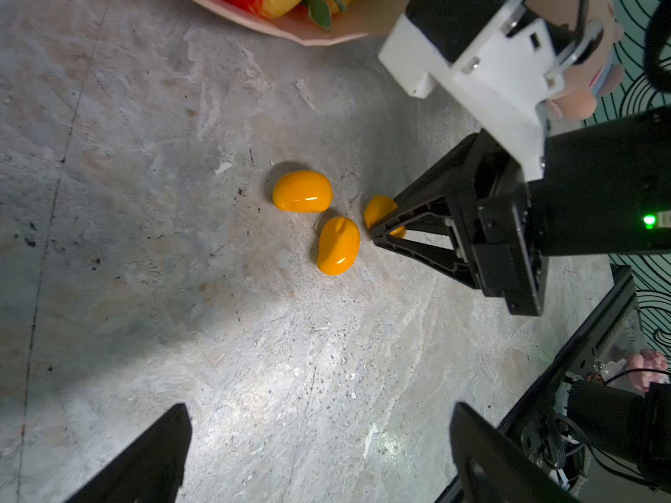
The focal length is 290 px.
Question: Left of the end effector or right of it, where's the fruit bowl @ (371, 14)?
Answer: right

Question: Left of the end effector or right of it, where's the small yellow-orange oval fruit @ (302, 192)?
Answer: left

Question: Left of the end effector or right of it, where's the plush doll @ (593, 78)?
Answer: right

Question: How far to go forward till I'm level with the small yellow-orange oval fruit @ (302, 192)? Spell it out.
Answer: eleven centimetres

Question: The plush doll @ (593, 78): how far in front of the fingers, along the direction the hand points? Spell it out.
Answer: twenty-four centimetres

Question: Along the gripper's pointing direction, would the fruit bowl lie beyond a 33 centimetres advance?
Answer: no

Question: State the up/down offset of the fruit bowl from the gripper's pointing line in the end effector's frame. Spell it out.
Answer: twelve centimetres up

